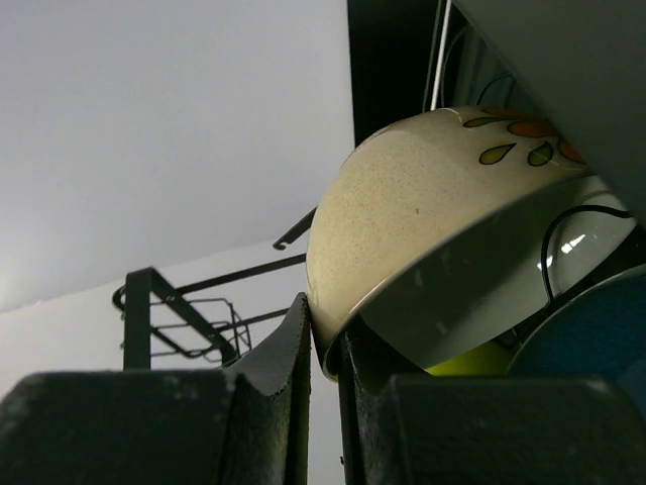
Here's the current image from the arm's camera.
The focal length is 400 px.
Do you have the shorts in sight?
no
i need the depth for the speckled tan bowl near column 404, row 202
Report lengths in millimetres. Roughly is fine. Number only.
107
